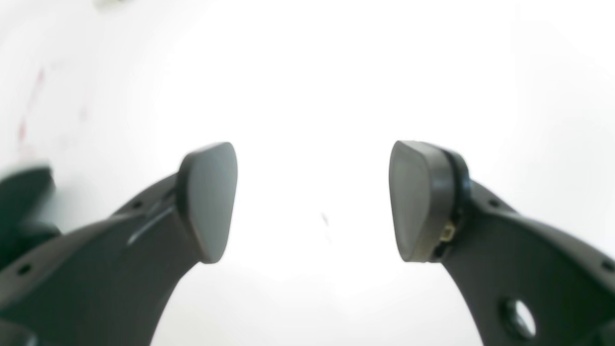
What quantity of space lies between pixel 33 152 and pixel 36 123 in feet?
0.12

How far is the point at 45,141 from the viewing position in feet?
0.94

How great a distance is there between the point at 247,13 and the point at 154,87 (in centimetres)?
13.0

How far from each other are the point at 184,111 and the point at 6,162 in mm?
181

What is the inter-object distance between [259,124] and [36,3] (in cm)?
41.6

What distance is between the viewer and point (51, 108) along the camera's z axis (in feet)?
1.00

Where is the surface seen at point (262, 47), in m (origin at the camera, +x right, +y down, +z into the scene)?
(-0.045, -0.128, 0.293)

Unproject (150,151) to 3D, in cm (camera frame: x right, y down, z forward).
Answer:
(-13.9, -1.8, 25.7)

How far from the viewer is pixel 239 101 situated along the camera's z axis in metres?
0.27

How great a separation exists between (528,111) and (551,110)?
0.02 meters

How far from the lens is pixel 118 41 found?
1.104 feet

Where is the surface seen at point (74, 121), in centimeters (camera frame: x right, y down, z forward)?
(-23.2, -5.1, 29.1)

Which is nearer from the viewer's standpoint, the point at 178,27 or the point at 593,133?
the point at 593,133

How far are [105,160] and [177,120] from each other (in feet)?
0.23

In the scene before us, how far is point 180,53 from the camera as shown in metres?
0.31

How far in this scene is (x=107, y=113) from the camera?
28.7 cm

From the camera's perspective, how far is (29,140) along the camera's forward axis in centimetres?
28.9

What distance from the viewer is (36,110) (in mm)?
308

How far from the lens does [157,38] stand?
326 millimetres
